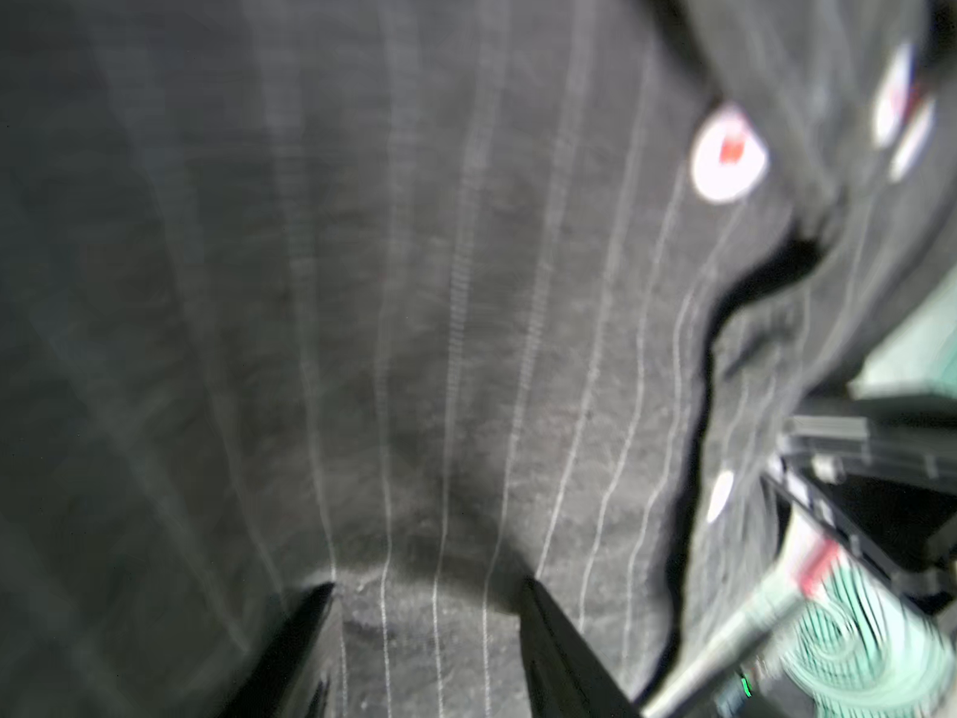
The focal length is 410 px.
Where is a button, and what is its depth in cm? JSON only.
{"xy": [728, 154], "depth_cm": 7.2}
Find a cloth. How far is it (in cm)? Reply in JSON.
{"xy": [312, 298], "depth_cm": 6.6}
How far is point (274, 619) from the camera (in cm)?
8.2
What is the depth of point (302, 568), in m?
0.084
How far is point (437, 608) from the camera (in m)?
0.102
